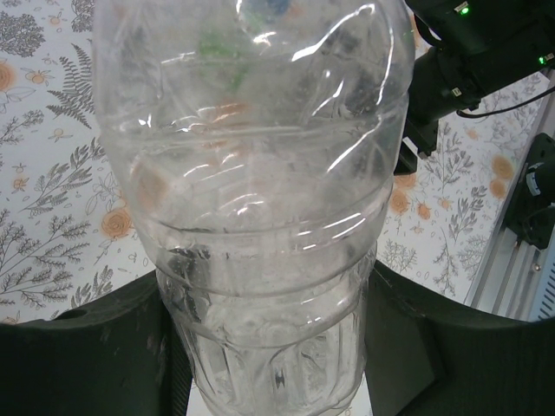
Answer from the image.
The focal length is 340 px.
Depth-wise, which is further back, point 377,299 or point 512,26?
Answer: point 512,26
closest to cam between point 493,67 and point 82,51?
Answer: point 493,67
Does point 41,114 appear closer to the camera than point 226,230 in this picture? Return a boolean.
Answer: false
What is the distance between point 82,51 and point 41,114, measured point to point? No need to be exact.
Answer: 92 mm
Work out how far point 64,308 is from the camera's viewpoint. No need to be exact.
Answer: 304 mm
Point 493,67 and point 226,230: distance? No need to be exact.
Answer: 265 mm
